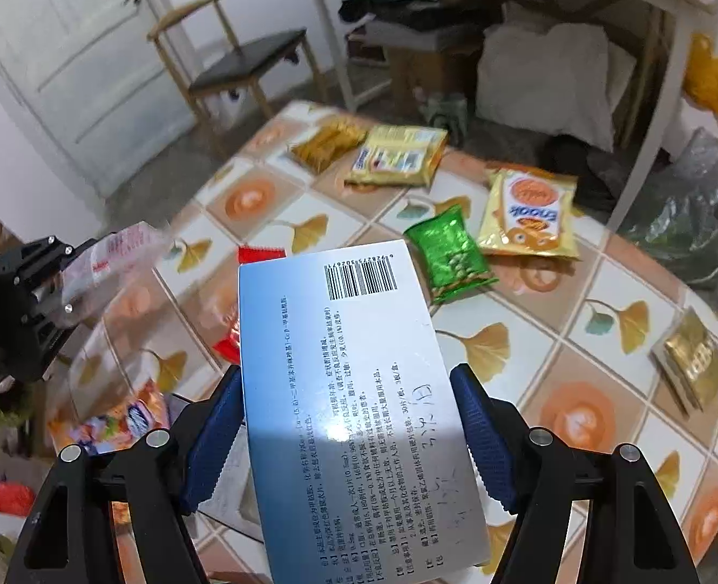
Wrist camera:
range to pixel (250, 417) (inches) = 4
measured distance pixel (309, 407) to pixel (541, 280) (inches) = 9
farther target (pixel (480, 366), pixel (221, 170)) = pixel (221, 170)
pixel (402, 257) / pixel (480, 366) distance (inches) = 5
